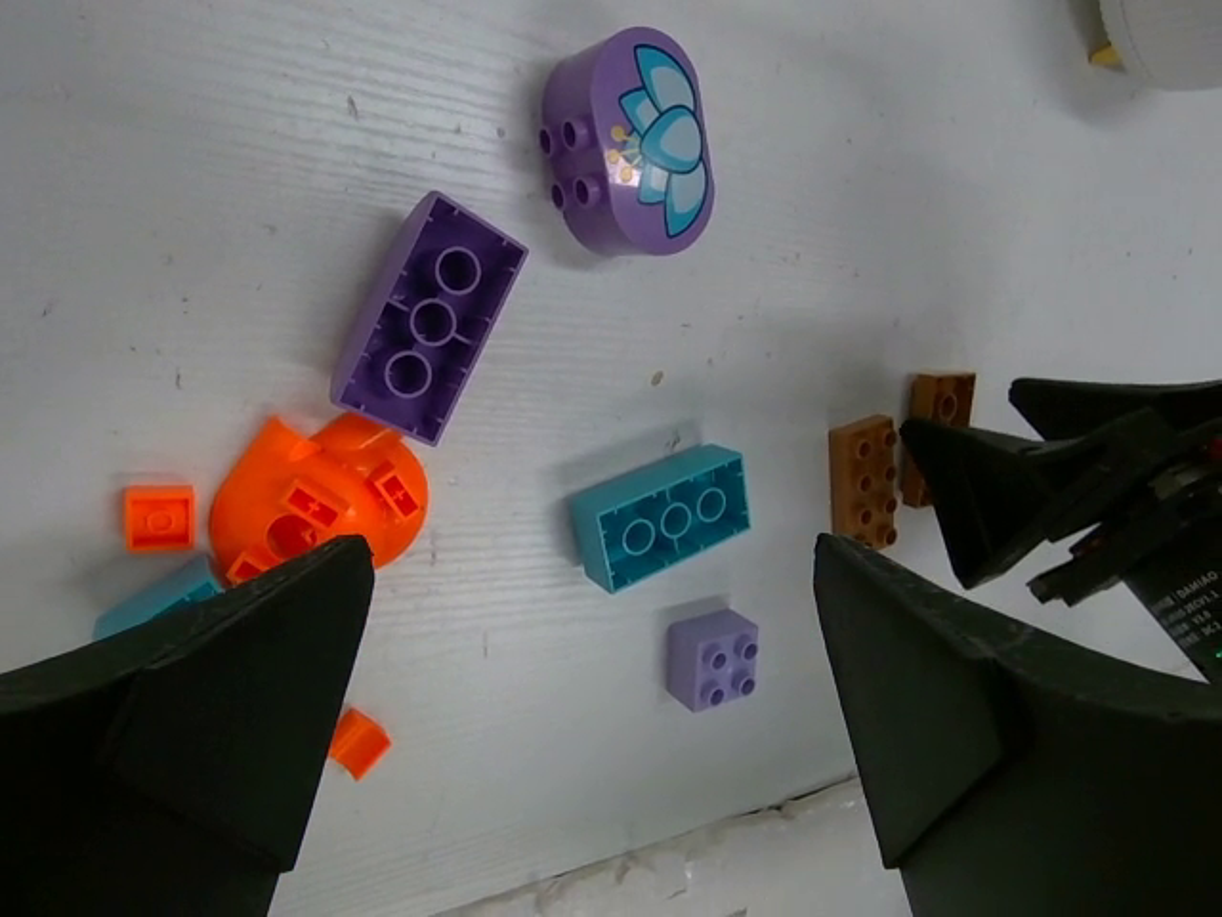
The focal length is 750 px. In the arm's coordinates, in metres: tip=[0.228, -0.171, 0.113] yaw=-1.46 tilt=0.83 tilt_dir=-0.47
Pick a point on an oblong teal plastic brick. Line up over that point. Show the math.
Oblong teal plastic brick: pixel (659, 514)
Where the gripper would land: (428, 459)
Offset right in the picture ≈ 0.075 m
Offset up in the picture ≈ -0.025 m
Picture right, in the arm's axes = (cos(yaw), sin(yaw)) = (cos(-1.46), sin(-1.46)) = (0.111, -0.994)
Picture up, in the arm's axes = (-sin(yaw), cos(yaw)) = (0.994, 0.111)
Move = offset right × picture right + offset up × picture up = 0.075 × (0.111, -0.994) + (-0.025) × (0.994, 0.111) = (-0.017, -0.077) m
New position = tip + move = (0.228, -0.171) + (-0.017, -0.077) = (0.211, -0.248) m
Length of the move = √((-0.017)² + (-0.077)²) = 0.079 m
Lined up before the move (within 0.02 m)? 0.079 ≥ 0.02, so no
